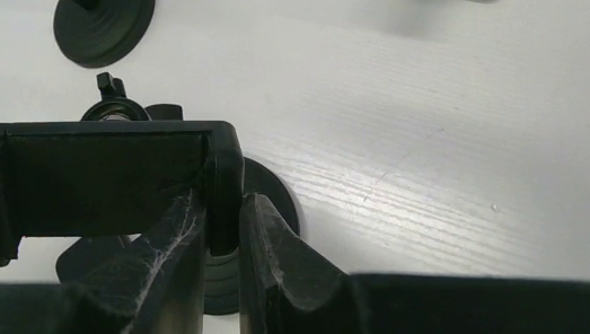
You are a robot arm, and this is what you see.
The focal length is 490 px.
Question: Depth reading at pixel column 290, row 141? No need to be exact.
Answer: 14 in.

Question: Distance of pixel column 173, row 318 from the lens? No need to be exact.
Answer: 3 in.

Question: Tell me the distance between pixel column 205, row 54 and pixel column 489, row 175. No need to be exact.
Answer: 9 in.

